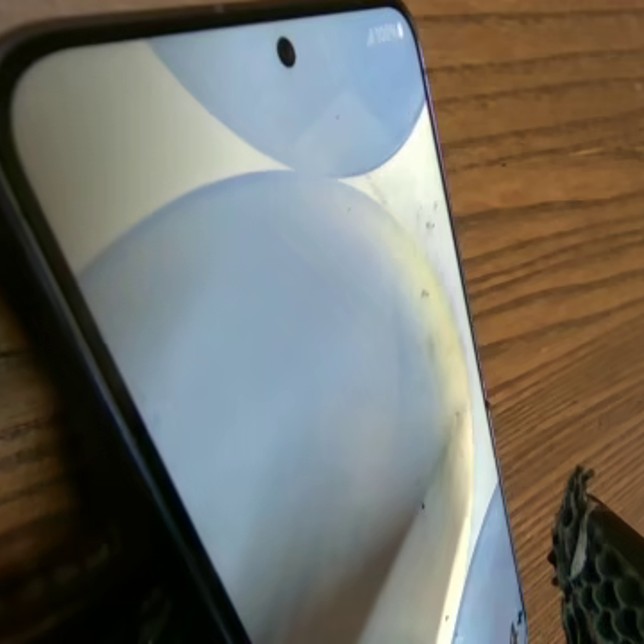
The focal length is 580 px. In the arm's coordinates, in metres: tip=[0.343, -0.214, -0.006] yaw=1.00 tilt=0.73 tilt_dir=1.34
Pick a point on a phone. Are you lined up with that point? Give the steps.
Phone: pixel (192, 151)
Where the gripper would land if it went straight down: (355, 513)
Gap right in the image: about -0.024 m
Gap up in the image: about 0.058 m
Image right, in the arm's axes = (cos(yaw), sin(yaw)) = (cos(1.00), sin(1.00)) = (0.540, 0.841)
Image up, in the arm's axes = (-sin(yaw), cos(yaw)) = (-0.841, 0.540)
Move = gap right * image right + gap up * image up = -0.024 * (0.540, 0.841) + 0.058 * (-0.841, 0.540) = (-0.062, 0.011) m
New position = tip + move = (0.343, -0.214) + (-0.062, 0.011) = (0.281, -0.203) m
Distance to move = sqrt((-0.062)^2 + 0.011^2) = 0.063 m
Lined up (within 0.02 m)? 0.063 >= 0.02, so no
